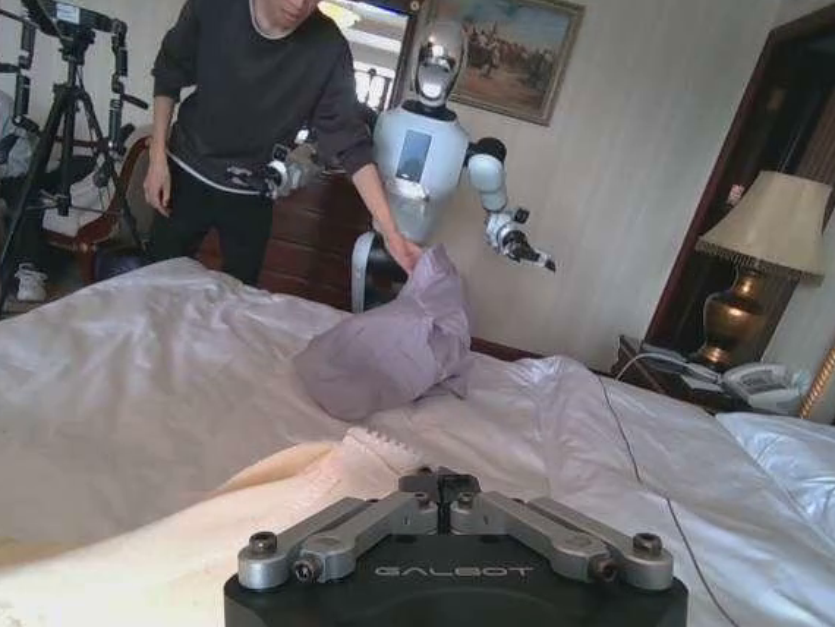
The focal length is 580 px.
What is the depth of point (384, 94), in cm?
319.6
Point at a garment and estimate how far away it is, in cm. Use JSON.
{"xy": [242, 217], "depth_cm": 184.7}
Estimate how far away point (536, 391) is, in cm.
148.9
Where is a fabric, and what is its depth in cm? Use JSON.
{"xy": [378, 381], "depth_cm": 123.1}
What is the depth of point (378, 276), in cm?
191.3
